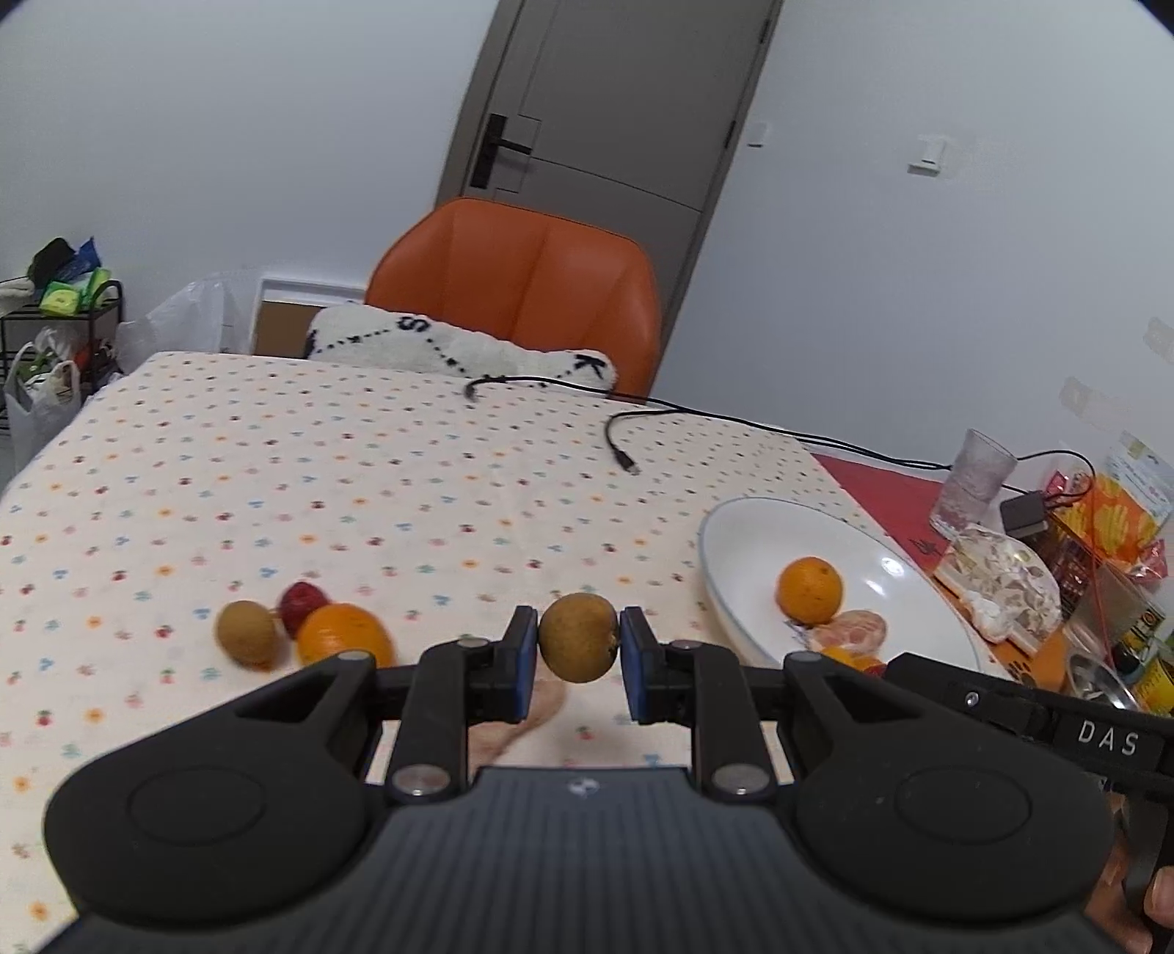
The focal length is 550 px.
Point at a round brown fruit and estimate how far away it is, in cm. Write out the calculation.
Location: (579, 637)
Endpoints: (578, 593), (578, 683)
Span in pixels = 683 - 593 = 90 px
True span ~ 2.5 cm
Depth = focal length * true span / span in pixels = 550 * 2.5 / 90 = 15.3 cm
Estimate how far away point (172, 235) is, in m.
1.159
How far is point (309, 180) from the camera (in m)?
1.243
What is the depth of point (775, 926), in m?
0.036
